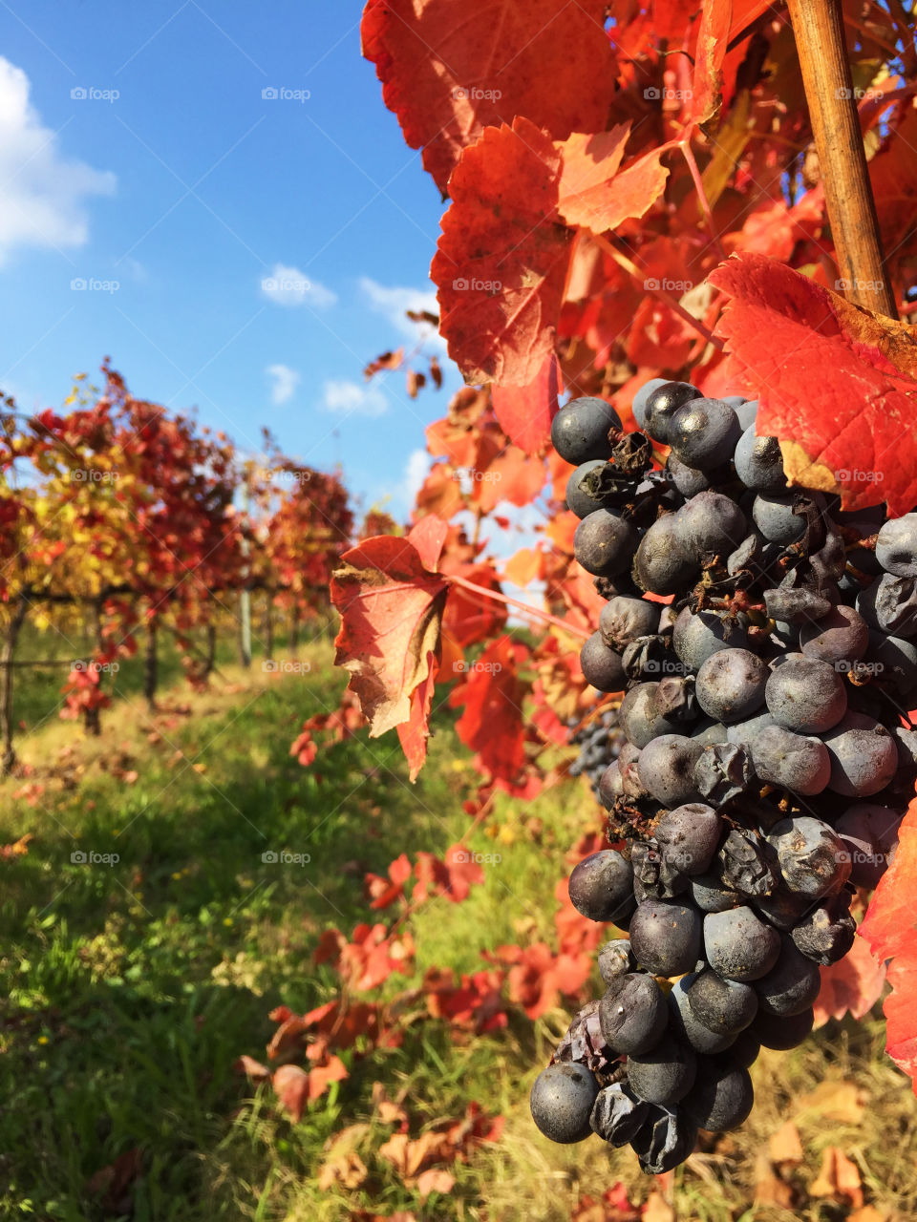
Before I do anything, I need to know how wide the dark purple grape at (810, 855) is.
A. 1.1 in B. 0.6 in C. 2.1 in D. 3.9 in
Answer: B
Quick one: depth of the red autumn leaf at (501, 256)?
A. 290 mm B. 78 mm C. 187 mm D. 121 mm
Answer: C
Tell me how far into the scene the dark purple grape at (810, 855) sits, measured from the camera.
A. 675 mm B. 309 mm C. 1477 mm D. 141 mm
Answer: D
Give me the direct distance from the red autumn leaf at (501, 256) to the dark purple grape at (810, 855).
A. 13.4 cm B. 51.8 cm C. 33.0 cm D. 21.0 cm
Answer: A
